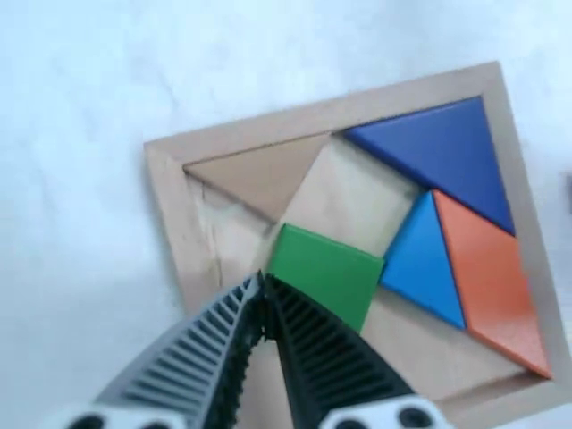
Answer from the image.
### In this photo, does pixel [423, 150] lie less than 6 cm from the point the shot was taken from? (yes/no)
No

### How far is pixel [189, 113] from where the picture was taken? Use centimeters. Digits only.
13.5

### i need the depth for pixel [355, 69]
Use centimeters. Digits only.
14.1

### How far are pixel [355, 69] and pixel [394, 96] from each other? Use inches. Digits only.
0.7

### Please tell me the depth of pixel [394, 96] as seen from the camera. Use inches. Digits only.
5.3

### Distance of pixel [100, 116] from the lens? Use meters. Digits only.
0.132

